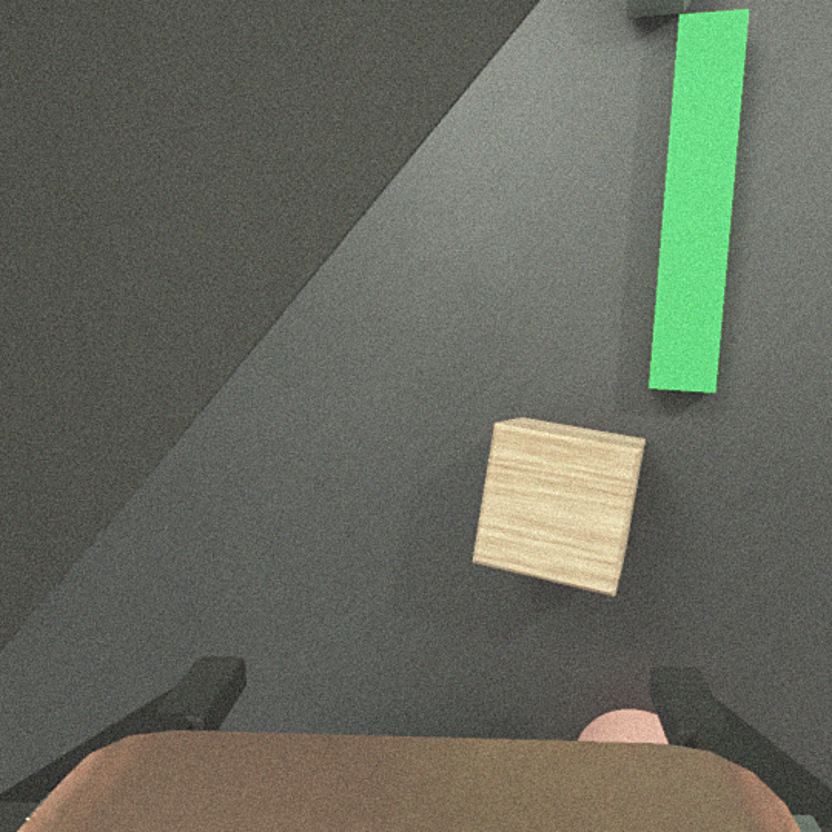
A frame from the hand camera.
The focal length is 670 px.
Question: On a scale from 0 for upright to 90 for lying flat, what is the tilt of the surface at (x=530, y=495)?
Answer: 90 degrees

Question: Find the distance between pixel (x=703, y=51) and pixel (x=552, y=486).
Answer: 11.7 centimetres

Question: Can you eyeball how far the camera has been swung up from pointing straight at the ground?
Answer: 21 degrees

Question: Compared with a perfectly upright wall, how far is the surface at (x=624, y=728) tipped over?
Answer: 1 degree

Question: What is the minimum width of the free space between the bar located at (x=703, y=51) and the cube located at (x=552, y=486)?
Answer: 1.4 centimetres

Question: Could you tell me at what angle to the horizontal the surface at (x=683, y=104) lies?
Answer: 0 degrees

